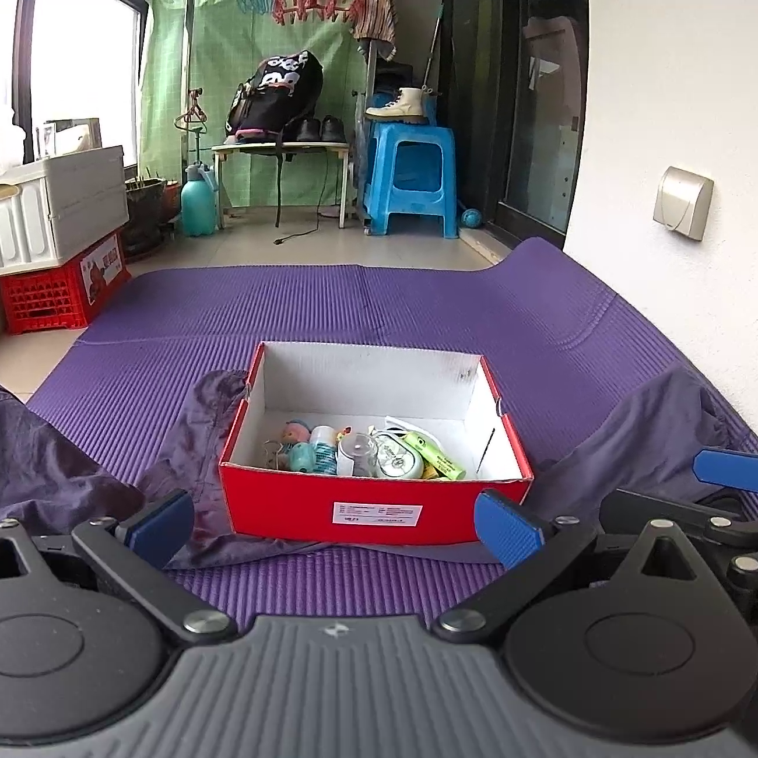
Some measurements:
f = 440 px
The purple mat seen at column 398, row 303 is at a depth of 96.0 centimeters.
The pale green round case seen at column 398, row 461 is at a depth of 46.1 centimeters.
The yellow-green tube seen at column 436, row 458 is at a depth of 44.9 centimeters.
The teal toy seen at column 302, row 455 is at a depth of 45.7 centimeters.
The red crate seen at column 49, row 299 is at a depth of 80.7 centimeters.
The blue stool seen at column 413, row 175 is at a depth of 148.9 centimeters.
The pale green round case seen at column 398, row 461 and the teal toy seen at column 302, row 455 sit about 10.3 centimeters from each other.
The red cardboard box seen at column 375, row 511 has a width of 27.9 centimeters.
